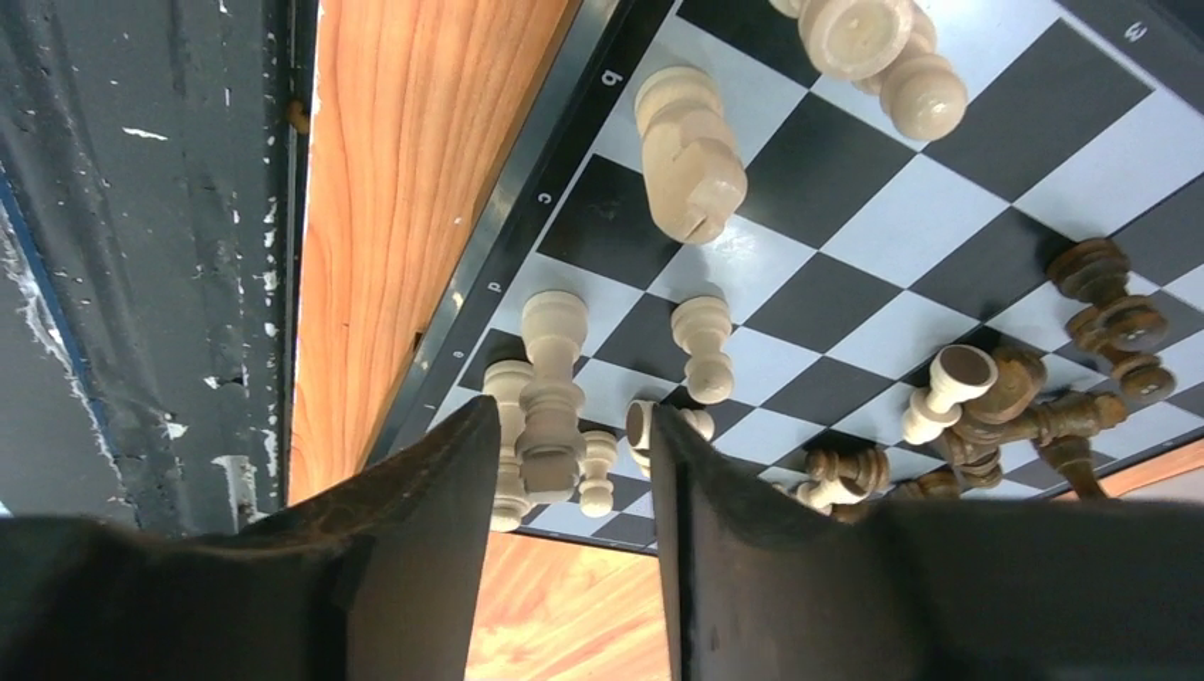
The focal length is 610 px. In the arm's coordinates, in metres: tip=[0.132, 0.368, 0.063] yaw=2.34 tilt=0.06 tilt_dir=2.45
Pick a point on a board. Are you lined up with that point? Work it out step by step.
Board: pixel (883, 248)
Going straight down, the gripper lands at: (571, 410)
Offset right in the image ≈ 0.080 m
Offset up in the image ≈ 0.023 m
Image right, in the arm's axes = (cos(yaw), sin(yaw)) = (cos(2.34), sin(2.34)) = (-0.696, 0.718)
Image up, in the arm's axes = (-sin(yaw), cos(yaw)) = (-0.718, -0.696)
Move = offset right × image right + offset up × image up = 0.080 × (-0.696, 0.718) + 0.023 × (-0.718, -0.696) = (-0.072, 0.041) m
Target = tip + move = (0.132, 0.368) + (-0.072, 0.041) = (0.060, 0.409) m
Length of the move = √((-0.072)² + 0.041²) = 0.083 m
Lined up (within 0.02 m)? 0.083 ≥ 0.02, so no
